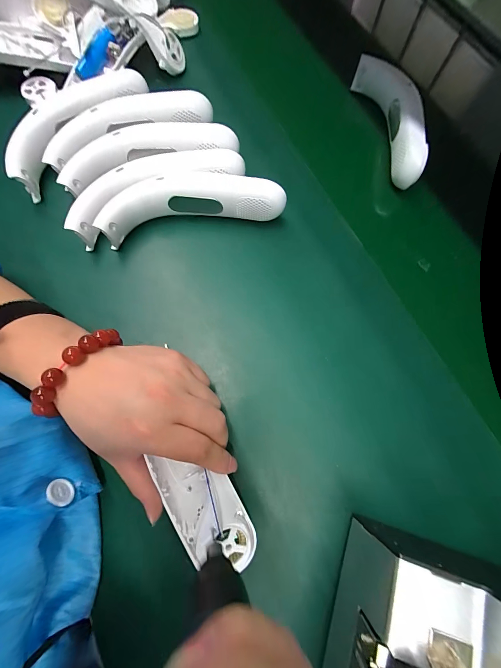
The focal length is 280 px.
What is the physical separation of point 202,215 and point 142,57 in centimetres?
26.0

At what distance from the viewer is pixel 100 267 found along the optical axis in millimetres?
325

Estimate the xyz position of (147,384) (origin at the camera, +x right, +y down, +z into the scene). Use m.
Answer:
(-0.073, 0.036, 0.197)

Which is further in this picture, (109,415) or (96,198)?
(96,198)

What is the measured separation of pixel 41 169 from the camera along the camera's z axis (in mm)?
341

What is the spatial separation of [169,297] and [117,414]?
0.190 m

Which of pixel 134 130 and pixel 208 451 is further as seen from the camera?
pixel 134 130

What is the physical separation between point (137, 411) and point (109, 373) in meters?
0.039

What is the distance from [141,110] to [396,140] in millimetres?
315

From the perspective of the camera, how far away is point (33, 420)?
0.210 m

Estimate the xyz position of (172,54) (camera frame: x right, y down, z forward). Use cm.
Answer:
(-10.6, -38.2, 38.0)

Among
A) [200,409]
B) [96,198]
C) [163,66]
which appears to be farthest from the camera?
[163,66]

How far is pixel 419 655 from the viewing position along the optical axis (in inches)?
6.33

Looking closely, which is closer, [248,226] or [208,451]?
[208,451]

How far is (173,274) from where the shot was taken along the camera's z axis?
338mm

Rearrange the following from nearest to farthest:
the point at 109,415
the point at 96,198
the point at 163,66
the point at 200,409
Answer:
the point at 109,415 < the point at 200,409 < the point at 96,198 < the point at 163,66

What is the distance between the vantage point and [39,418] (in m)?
0.214

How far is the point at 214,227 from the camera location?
1.081ft

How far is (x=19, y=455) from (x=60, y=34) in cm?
49.4

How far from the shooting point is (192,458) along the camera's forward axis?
195mm

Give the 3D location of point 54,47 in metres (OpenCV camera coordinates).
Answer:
(-0.256, -0.374, 0.363)

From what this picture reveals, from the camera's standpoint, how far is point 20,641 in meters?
0.158

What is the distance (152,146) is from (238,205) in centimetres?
11.9
